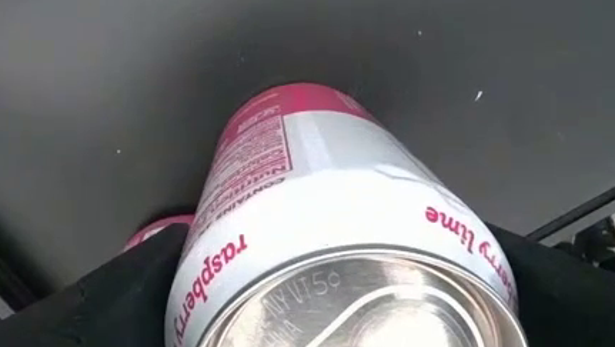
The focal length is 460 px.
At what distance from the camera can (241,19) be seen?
6.82 inches

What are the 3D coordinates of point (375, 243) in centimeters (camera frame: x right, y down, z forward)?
(1.0, 1.0, 7.0)

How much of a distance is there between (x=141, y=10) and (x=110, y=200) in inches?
3.20

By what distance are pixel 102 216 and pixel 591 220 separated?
0.225 metres

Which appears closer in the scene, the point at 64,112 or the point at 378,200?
the point at 378,200

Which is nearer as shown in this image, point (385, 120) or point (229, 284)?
point (229, 284)

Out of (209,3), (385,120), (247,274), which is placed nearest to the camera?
(247,274)

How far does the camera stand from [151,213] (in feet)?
0.658

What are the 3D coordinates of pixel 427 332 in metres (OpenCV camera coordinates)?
(0.019, 0.026, 0.077)

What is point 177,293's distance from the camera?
7.6 centimetres

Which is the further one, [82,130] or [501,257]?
[82,130]

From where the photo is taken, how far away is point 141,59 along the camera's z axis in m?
0.176

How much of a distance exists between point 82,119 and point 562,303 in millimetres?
176

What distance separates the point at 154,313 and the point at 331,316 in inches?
1.38

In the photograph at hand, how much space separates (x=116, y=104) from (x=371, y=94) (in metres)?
0.103

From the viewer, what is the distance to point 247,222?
0.075 metres

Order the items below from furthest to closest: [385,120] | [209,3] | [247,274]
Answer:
[385,120] > [209,3] > [247,274]

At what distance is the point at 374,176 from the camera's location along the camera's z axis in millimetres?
80

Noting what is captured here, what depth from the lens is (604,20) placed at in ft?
0.605

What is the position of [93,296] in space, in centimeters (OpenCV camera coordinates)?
(-3.2, 1.9, 6.8)

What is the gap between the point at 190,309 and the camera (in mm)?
71

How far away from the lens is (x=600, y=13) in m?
0.183

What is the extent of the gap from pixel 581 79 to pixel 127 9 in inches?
7.19
